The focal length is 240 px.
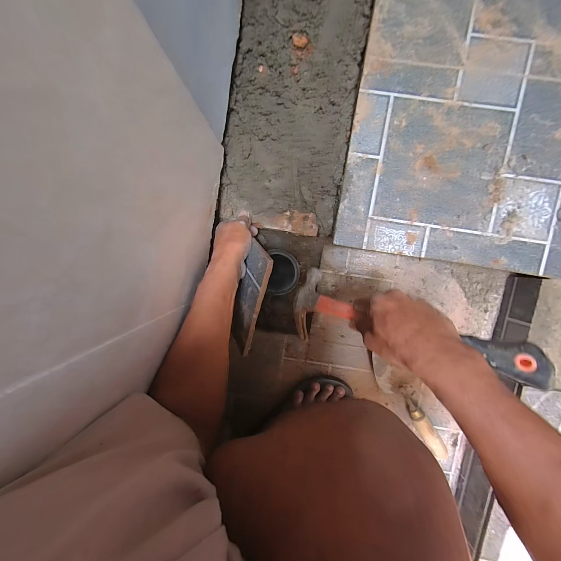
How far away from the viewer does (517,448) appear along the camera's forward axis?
212mm

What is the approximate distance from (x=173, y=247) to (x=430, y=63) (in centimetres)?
50.1

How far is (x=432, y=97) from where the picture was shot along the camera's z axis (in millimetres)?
402

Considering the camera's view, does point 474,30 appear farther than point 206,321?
Yes

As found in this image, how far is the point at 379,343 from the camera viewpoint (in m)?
0.306

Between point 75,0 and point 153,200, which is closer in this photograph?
point 75,0

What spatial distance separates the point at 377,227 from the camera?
425mm

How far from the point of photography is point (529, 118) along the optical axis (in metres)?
0.396

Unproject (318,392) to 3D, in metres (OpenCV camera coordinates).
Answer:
(0.081, 0.236, 0.515)

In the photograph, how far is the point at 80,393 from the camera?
0.182 m

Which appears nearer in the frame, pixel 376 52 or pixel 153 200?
pixel 153 200

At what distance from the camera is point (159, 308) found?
0.280m

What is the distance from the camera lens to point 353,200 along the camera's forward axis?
1.384 feet

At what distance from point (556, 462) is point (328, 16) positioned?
657 millimetres

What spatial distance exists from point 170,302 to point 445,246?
1.455 feet

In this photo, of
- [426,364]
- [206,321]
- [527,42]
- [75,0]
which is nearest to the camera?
[75,0]

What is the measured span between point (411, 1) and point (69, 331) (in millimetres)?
639

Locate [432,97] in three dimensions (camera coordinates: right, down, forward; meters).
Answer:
(0.250, -0.301, 0.402)

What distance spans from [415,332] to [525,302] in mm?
346

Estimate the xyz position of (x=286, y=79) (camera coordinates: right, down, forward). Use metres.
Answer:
(0.010, -0.354, 0.430)

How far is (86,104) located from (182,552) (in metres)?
0.341

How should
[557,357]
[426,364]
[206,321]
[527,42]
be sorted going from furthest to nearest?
[557,357] > [527,42] > [206,321] > [426,364]

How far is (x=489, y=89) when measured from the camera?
395mm
